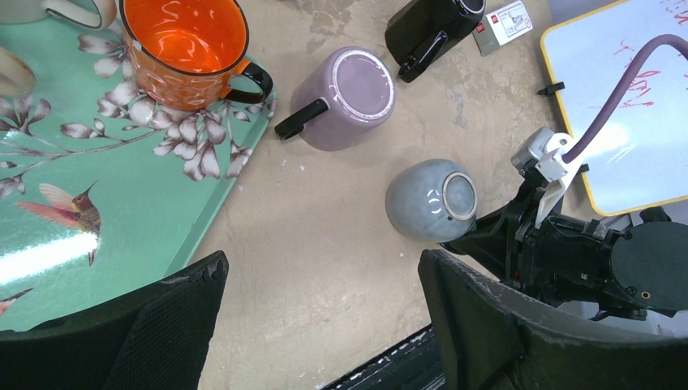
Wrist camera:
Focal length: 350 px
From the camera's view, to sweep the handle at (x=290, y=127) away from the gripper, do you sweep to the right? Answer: no
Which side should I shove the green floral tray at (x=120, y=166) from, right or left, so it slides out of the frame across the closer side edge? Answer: right
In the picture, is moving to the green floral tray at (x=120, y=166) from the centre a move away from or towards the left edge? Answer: towards
